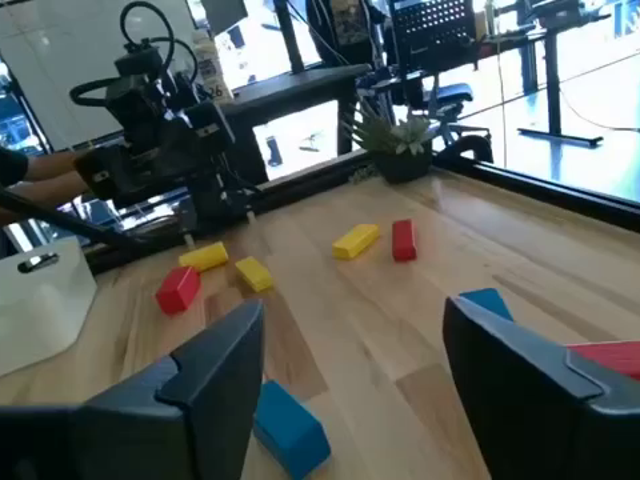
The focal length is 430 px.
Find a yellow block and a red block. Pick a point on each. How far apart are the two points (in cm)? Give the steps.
Yellow block: pixel (362, 235), depth: about 53.1 cm
Red block: pixel (182, 284), depth: about 50.9 cm
Offset in the image plane: about 22.2 cm
Depth offset = 53.1 - 50.9 = 2.2 cm
Straight-line distance = sqrt(offset in the image plane^2 + depth offset^2) = sqrt(22.2^2 + 2.2^2) = 22.3 cm
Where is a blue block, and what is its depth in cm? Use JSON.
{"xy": [288, 428], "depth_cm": 26.8}
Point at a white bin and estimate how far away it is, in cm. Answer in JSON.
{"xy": [10, 319], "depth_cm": 45.5}
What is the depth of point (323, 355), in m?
0.370
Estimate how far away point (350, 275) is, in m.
0.478
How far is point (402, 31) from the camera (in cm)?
231.7
